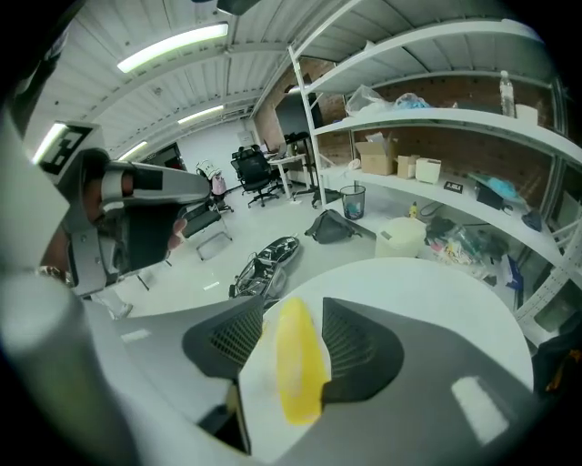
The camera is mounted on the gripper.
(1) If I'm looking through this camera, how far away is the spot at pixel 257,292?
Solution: Roughly 3.0 ft.
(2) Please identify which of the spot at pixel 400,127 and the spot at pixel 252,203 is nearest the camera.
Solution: The spot at pixel 400,127.
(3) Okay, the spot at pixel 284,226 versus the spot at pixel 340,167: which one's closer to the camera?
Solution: The spot at pixel 340,167.
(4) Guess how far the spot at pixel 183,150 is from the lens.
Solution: Roughly 11.7 ft.
